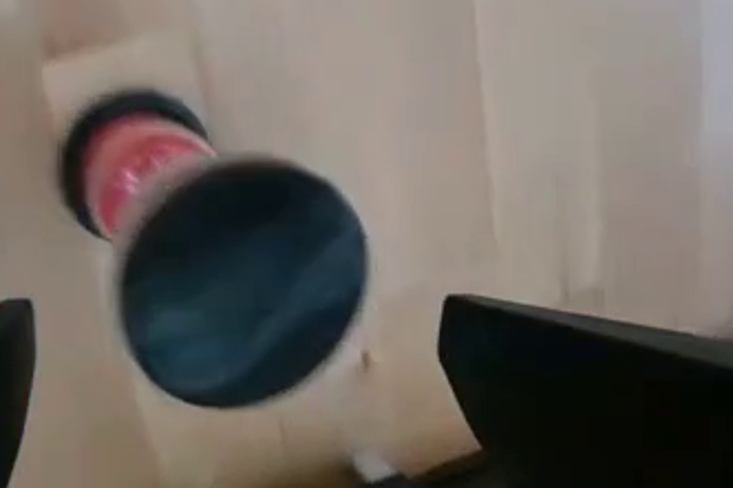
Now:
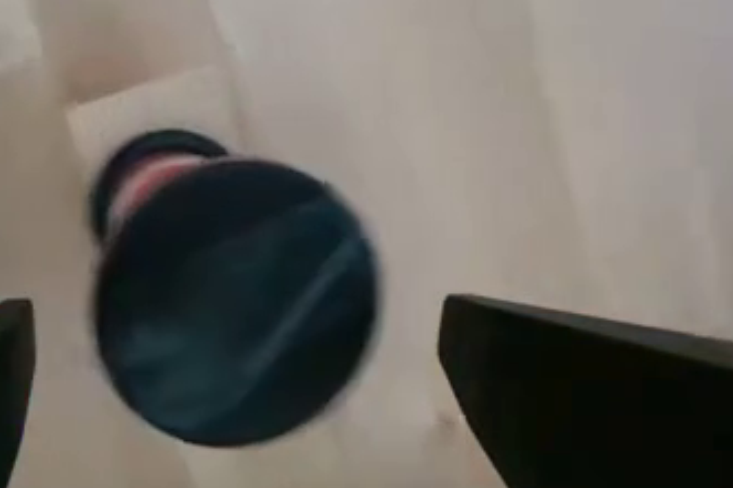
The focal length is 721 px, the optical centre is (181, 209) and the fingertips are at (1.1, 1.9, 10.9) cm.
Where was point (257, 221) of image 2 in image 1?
[272, 215]
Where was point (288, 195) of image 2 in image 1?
[300, 193]
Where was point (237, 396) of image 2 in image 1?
[243, 365]
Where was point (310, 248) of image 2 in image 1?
[313, 240]
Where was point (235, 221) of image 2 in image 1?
[253, 216]
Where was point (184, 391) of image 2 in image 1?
[195, 363]
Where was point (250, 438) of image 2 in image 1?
[244, 400]
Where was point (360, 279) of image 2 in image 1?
[354, 267]
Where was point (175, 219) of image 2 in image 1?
[199, 213]
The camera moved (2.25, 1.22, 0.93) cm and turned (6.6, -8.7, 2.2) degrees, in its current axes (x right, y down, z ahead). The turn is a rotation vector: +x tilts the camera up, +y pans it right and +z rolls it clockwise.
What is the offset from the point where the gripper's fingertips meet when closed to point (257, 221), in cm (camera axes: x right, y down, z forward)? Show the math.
In image 1: (272, 215)
Lens distortion: small
Corrected for the turn = (272, 215) rotated by (-6.6, 8.7, -2.2) degrees = (389, 294)
Shift in x = 389 - 257 = 132 px
Pixels from centre = 389 - 181 = 208 px
Depth = (focal length * move right - pixels from centre * move ahead) / shift = (721 * 2.25 - 208 * 0.93) / 132 = (1622.25 - 193.44) / 132 = 1428.81 / 132 = 10.8 cm
Right of the camera = (x - centre x) * depth / focal length = (257 - 181) * 10.8 / 721 = 1.1 cm
Down from the camera = (y - centre y) * depth / focal length = (221 - 209) * 10.8 / 721 = 0.2 cm
From the fingertips = (right, down, depth) - fingertips = (1.1, 0.2, 10.8) - (1.1, 1.9, 10.9) = (0.0, -1.7, -0.1) cm
Between the fingers? maybe
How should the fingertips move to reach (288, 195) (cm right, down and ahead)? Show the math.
In image 1: (300, 193)
Lens distortion: small
Corrected for the turn = (300, 193) rotated by (-6.6, 8.7, -2.2) degrees = (418, 270)
Shift in x = 418 - 288 = 130 px
Pixels from centre = 418 - 181 = 237 px
Depth = (focal length * move right - pixels from centre * move ahead) / shift = (721 * 2.25 - 237 * 0.93) / 130 = (1622.25 - 220.41) / 130 = 1401.84 / 130 = 10.8 cm
Right of the camera = (x - centre x) * depth / focal length = (288 - 181) * 10.8 / 721 = 1.6 cm
Down from the camera = (y - centre y) * depth / focal length = (195 - 209) * 10.8 / 721 = -0.2 cm
From the fingertips = (right, down, depth) - fingertips = (1.6, -0.2, 10.8) - (1.1, 1.9, 10.9) = (0.5, -2.1, -0.1) cm
Between the fingers? no
